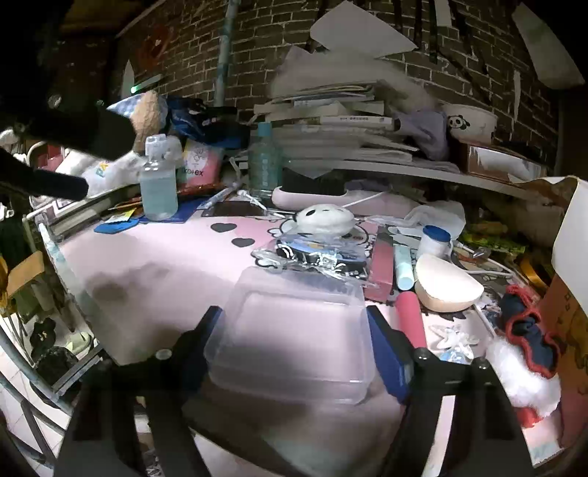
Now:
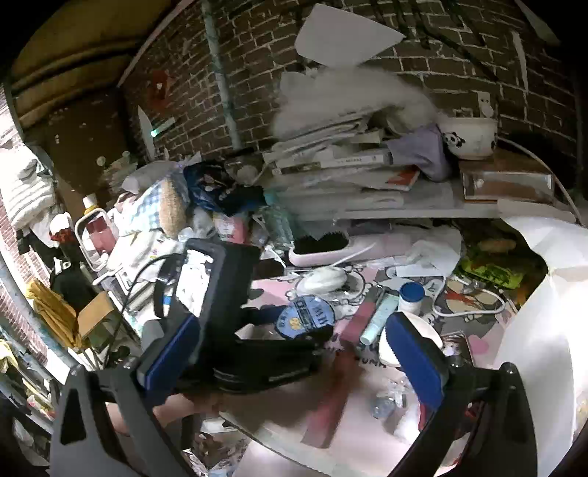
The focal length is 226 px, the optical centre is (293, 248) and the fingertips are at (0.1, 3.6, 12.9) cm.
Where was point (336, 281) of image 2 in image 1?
[344, 221]
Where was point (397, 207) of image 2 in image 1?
[403, 163]
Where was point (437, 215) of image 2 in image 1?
[445, 177]
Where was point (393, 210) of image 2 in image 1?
[398, 165]
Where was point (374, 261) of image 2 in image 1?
[373, 217]
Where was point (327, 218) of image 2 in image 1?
[322, 166]
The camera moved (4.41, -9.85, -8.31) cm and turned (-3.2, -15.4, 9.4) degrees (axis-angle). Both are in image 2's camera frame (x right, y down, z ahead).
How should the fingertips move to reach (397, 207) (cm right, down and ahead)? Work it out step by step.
Same point in image 1: (403, 163)
Lens distortion: too large to triangulate
Depth by eye ≈ 29.2 cm
Right of the camera ≈ 14.7 cm
Down from the camera ≈ -5.8 cm
From the fingertips = (right, down, depth) − fingertips = (14.7, -5.8, 29.2) − (0.1, 3.6, 12.9) = (14.6, -9.4, 16.3) cm
Between the fingers? no
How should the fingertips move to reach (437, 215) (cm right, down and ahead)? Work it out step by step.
Same point in image 1: (445, 177)
Lens distortion: too large to triangulate
Depth by eye ≈ 25.8 cm
Right of the camera ≈ 19.5 cm
Down from the camera ≈ -4.5 cm
From the fingertips = (right, down, depth) − fingertips = (19.5, -4.5, 25.8) − (0.1, 3.6, 12.9) = (19.4, -8.1, 12.9) cm
Between the fingers? no
